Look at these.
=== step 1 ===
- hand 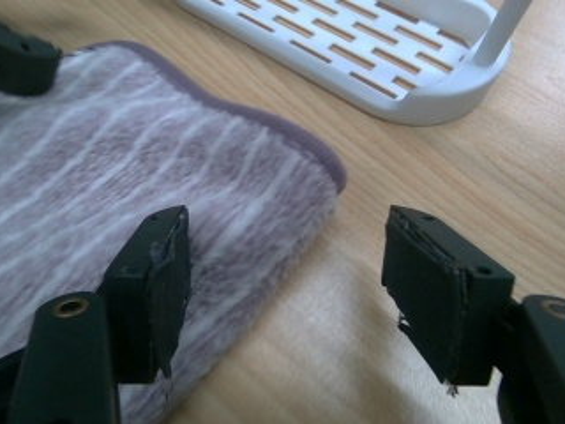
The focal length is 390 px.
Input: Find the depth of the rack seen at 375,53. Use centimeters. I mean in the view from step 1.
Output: 16.5cm.
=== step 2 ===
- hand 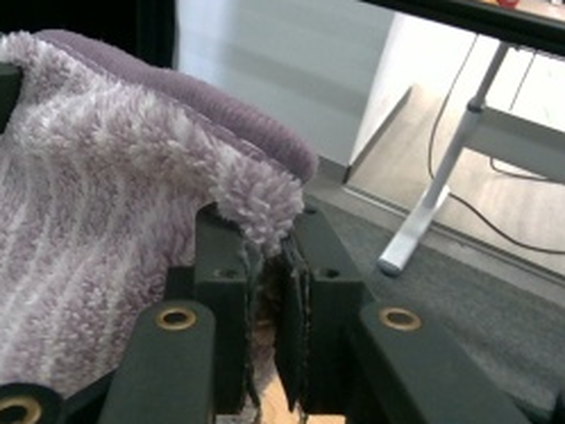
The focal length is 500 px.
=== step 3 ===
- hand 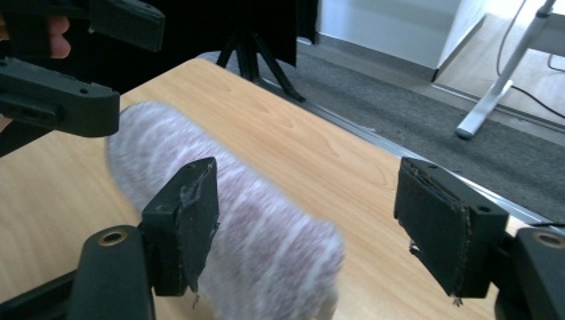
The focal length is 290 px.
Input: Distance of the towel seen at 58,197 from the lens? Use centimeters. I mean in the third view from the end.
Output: 12.2cm.
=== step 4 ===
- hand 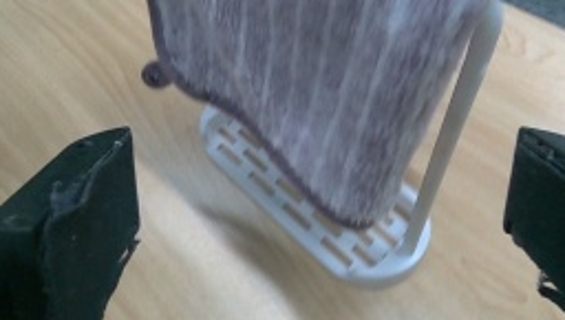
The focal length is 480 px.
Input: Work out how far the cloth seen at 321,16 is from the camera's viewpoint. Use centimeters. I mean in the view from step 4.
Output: 15.4cm.
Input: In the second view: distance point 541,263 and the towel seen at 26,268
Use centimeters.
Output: 171.3cm.
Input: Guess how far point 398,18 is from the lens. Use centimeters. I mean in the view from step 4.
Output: 13.5cm.
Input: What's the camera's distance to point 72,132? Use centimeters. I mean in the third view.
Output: 11.6cm.
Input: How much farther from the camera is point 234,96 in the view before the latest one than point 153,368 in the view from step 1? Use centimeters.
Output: 41.6cm.
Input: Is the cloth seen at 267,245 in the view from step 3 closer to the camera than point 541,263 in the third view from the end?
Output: Yes.
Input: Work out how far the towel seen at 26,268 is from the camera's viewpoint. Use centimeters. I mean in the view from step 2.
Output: 13.7cm.
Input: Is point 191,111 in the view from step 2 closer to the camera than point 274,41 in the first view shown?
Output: Yes.
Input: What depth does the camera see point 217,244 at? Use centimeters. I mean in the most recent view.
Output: 28.5cm.
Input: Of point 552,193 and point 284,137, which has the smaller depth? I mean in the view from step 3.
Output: Point 284,137.
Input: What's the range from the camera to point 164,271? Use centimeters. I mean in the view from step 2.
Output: 11.8cm.
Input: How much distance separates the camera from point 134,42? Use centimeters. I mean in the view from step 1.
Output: 15.3cm.
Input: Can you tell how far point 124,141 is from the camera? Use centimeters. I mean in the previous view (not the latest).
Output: 15.2cm.
